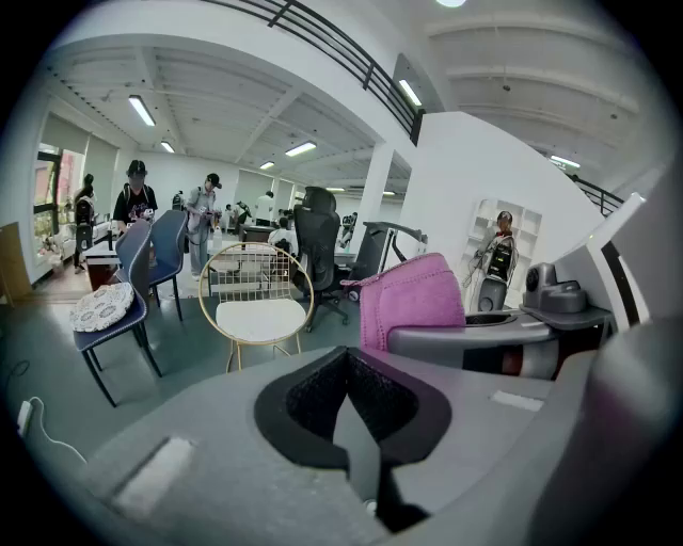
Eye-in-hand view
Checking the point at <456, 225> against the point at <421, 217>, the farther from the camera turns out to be the point at <421, 217>.
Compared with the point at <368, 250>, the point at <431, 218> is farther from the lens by 0.6 m.
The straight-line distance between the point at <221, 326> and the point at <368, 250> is 1.7 m.
